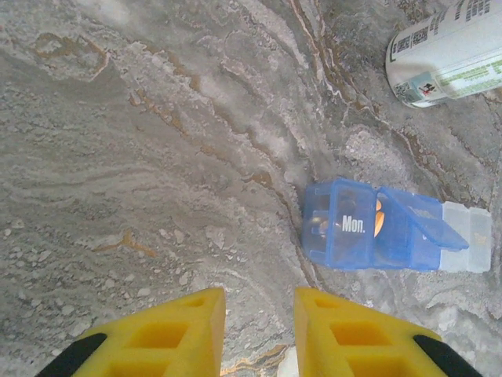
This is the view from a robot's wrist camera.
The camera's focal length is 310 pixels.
distance, fingertips to the white bottle located at (447, 56) - 15.9 centimeters
